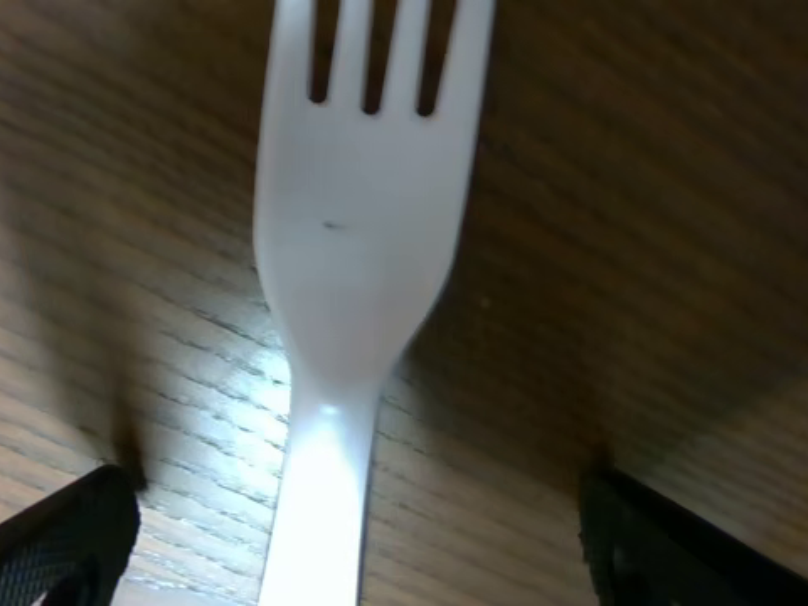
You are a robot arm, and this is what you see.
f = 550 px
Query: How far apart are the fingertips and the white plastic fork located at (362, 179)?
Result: About 0.056 metres straight-line.
